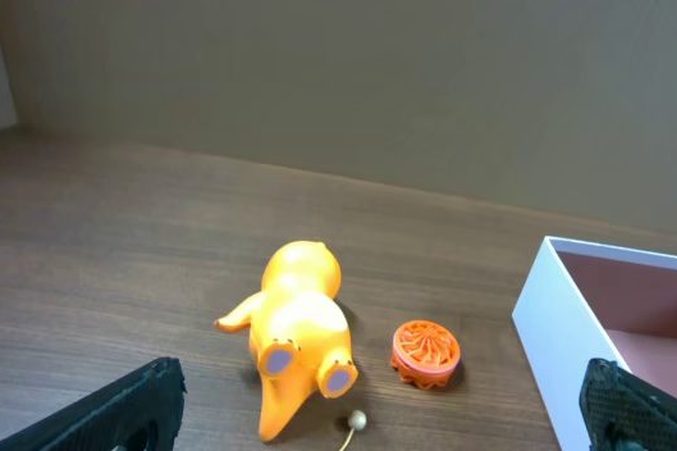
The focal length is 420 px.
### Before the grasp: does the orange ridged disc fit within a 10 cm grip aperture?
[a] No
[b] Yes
[b] Yes

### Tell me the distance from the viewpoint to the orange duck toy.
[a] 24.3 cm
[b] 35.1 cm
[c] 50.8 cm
[a] 24.3 cm

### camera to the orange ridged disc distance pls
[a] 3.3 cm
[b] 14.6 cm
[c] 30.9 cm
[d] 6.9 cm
[c] 30.9 cm

